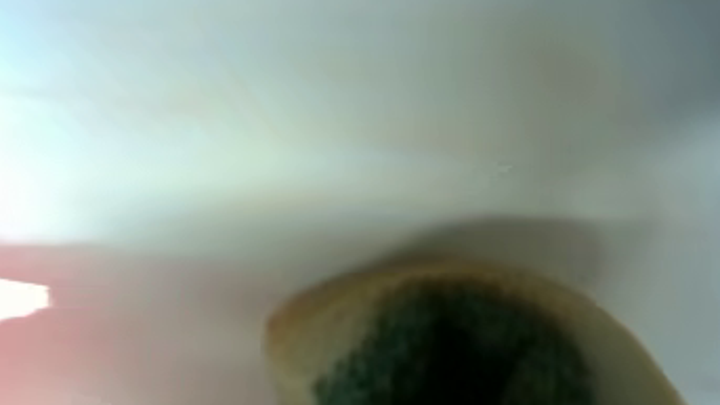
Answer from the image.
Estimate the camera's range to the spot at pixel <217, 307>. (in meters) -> 0.083 meters
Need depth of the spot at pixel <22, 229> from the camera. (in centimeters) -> 8.3 centimeters
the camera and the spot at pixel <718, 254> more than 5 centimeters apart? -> yes
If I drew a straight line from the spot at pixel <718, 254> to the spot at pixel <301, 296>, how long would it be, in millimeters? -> 59 millimeters
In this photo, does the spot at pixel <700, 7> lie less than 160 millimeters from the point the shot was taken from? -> yes
